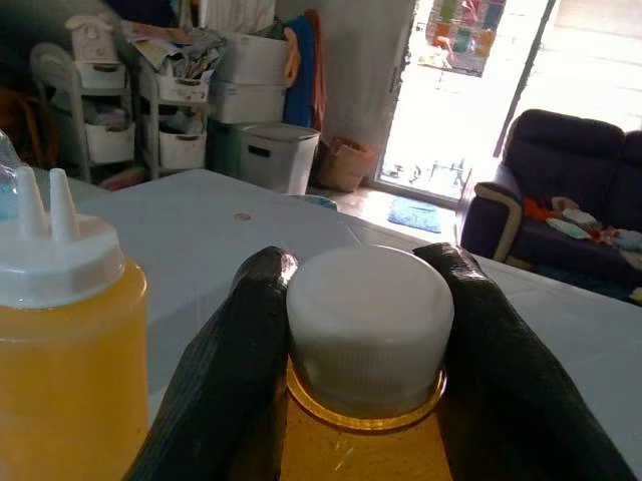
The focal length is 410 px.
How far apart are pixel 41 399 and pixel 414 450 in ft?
0.378

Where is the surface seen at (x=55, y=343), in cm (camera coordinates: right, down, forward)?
(-7.5, 3.1, 11.5)

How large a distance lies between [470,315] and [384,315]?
1.5cm

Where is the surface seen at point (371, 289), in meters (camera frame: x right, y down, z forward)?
(0.009, 0.009, 0.067)

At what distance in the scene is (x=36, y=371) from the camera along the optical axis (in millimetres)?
117

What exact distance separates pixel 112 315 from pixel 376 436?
0.313 ft

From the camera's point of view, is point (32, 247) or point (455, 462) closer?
point (455, 462)

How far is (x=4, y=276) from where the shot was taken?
0.357ft

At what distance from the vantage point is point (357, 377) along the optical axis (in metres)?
0.062

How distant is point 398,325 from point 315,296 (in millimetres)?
14

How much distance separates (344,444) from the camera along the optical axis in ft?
0.221

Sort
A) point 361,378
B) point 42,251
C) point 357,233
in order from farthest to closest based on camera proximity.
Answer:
point 357,233
point 42,251
point 361,378

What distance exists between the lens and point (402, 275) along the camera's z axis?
70 millimetres

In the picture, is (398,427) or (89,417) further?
(89,417)

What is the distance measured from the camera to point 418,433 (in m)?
0.068

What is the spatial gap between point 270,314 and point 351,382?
17 mm

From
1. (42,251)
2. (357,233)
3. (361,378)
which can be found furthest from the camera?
(357,233)

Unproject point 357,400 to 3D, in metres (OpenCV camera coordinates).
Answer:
(0.006, 0.026, 0.064)

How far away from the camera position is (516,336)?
0.061 metres

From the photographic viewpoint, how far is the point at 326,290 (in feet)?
0.219

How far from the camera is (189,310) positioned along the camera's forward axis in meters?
0.349

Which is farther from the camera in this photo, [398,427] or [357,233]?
[357,233]
